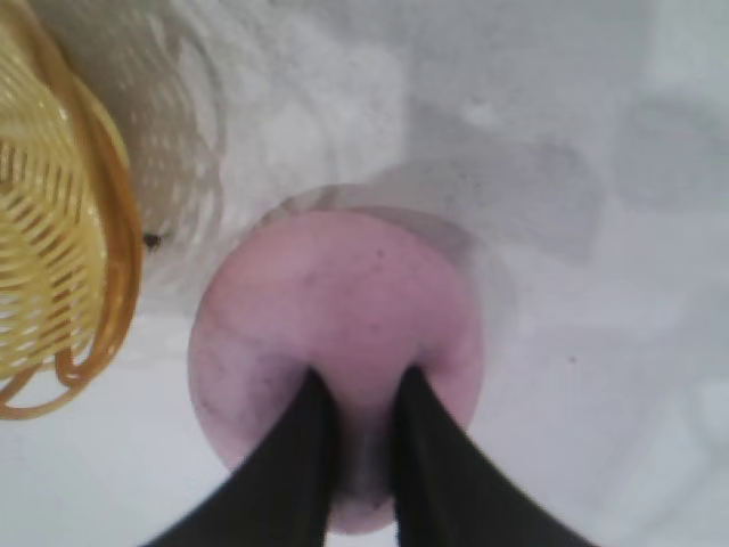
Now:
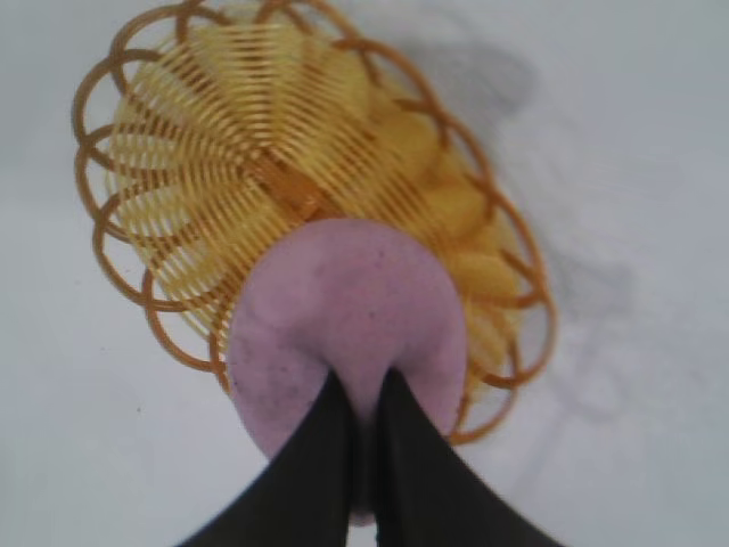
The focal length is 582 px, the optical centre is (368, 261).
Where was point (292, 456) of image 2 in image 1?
on the gripper
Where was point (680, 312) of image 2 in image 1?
[482, 37]
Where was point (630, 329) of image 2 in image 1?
[404, 101]
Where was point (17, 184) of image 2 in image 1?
out of view
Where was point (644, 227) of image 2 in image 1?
out of view
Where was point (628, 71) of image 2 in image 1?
out of view
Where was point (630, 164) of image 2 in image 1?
out of view
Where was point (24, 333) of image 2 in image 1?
out of view
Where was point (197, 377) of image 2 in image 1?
out of view
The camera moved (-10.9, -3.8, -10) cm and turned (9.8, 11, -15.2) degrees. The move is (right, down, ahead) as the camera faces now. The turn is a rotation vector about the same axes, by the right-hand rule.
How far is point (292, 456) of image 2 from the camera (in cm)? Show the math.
Same point in image 1: it moves with the camera, so can't triangulate
Estimated depth: about 8.7 cm
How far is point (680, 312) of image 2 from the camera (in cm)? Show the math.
Same point in image 1: (482, 37)
Lens distortion: small
With the camera's turn undone = (482, 37) rotated by (-9.8, -11, 15.2) degrees = (405, 169)
Parallax in x = 405 - 680 = -275 px
Pixels from centre = 405 - 368 = 37 px
Depth = (focal length * move right - pixels from centre * move ahead) / parallax = (582 * (-10.9) - 37 * (-10)) / (-275) = (-6343.8 - (-370)) / (-275) = -5973.8 / (-275) = 21.7 cm
